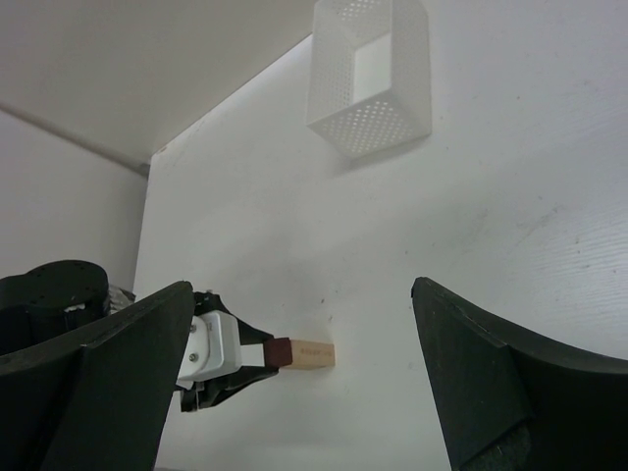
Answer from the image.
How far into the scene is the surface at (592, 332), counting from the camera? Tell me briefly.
The camera is separated from the surface at (592, 332) by 313 mm.
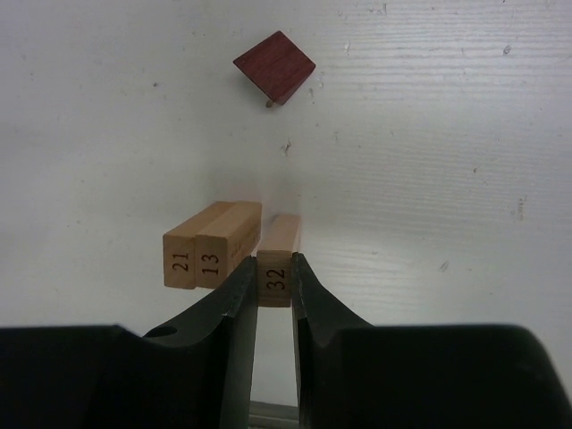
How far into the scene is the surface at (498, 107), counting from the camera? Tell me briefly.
The camera is separated from the surface at (498, 107) by 190 mm.
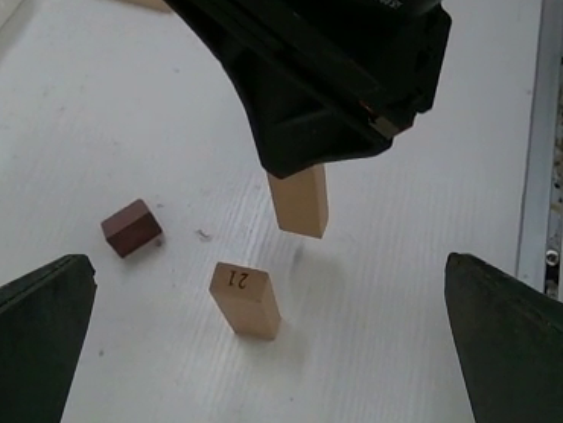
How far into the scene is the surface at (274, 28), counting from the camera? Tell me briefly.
The camera is separated from the surface at (274, 28) by 169 mm.
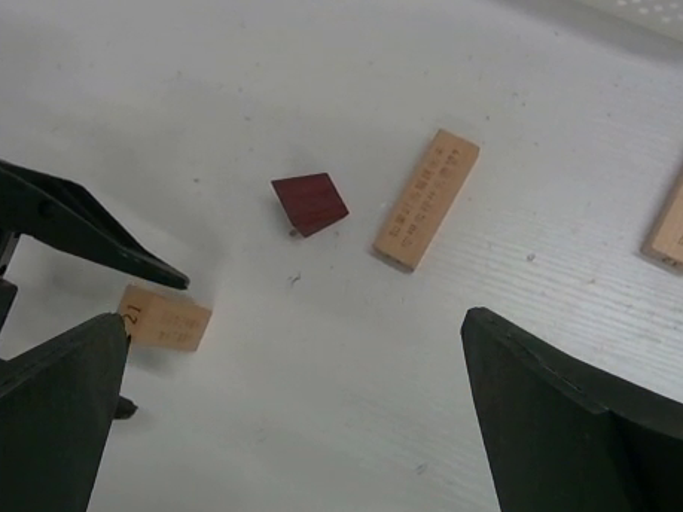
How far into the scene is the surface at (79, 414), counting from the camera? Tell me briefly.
The camera is separated from the surface at (79, 414) by 117 mm.
